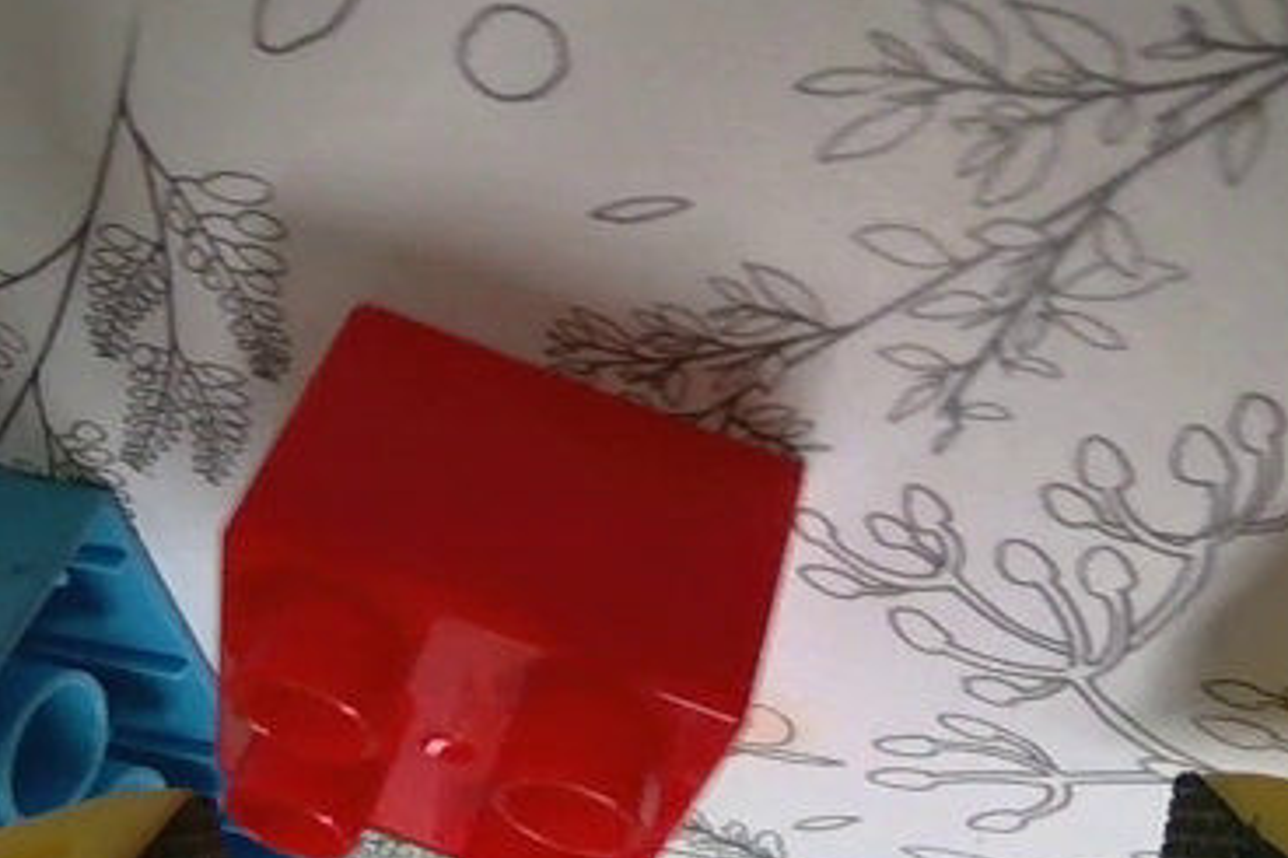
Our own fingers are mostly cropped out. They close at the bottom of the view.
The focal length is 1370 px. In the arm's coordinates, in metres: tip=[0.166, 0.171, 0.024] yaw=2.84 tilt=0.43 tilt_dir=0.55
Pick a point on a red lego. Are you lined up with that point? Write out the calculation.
Red lego: pixel (505, 607)
Going straight down, the gripper lands at: (752, 646)
Gap right in the picture: about -0.011 m
Gap up in the picture: about 0.026 m
Picture right, in the arm's axes = (cos(yaw), sin(yaw)) = (cos(2.84), sin(2.84)) = (-0.955, 0.297)
Picture up, in the arm's axes = (-sin(yaw), cos(yaw)) = (-0.297, -0.955)
Move = gap right * picture right + gap up * picture up = -0.011 * (-0.955, 0.297) + 0.026 * (-0.297, -0.955) = (0.003, -0.028) m
Target = tip + move = (0.166, 0.171) + (0.003, -0.028) = (0.169, 0.143) m
Distance to move = sqrt(0.003^2 + (-0.028)^2) = 0.028 m
Lined up (within 0.02 m)? 0.028 >= 0.02, so no
